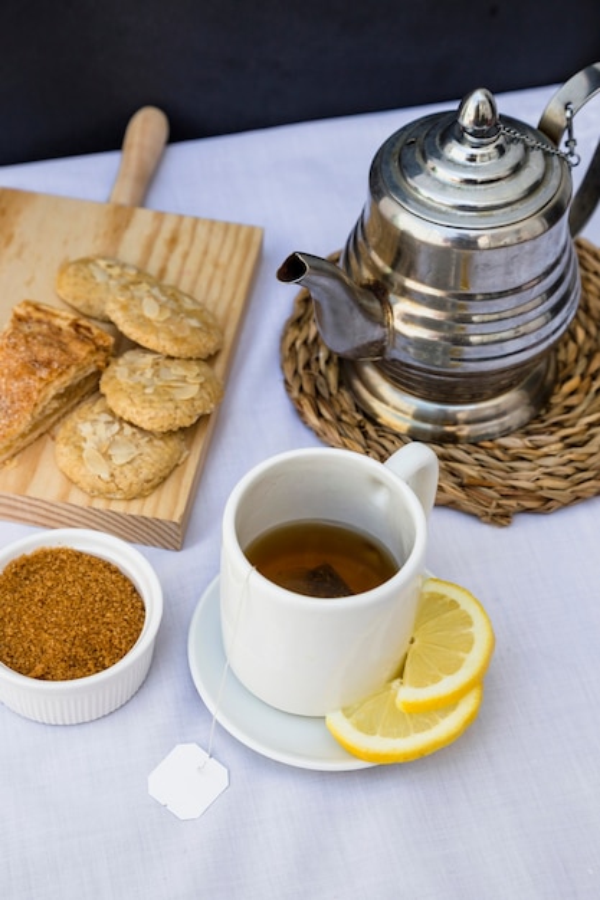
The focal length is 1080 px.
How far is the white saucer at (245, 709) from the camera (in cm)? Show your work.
Edges: (213, 579), (371, 768)
True span ≈ 16.5 cm
Span in the image = √((371 − 213)² + (768 − 579)²) = 246 px
Depth = focal length × true span ÷ span in the image = 1080 × 16.5 ÷ 246 = 72.4 cm
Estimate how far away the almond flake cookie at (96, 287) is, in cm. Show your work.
Edges: (55, 288), (149, 276)
True span ≈ 8.5 cm
Span in the image = √((149 − 55)² + (288 − 276)²) = 95 px
Depth = focal length × true span ÷ span in the image = 1080 × 8.5 ÷ 95 = 96.6 cm
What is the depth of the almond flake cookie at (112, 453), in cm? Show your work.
Edges: (59, 425), (168, 477)
True span ≈ 9.6 cm
Span in the image = √((168 − 59)² + (477 − 425)²) = 121 px
Depth = focal length × true span ÷ span in the image = 1080 × 9.6 ÷ 121 = 85.7 cm
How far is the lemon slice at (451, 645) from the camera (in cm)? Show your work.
Edges: (447, 581), (415, 713)
True span ≈ 9.1 cm
Span in the image = √((447 − 415)² + (713 − 581)²) = 136 px
Depth = focal length × true span ÷ span in the image = 1080 × 9.1 ÷ 136 = 72.3 cm
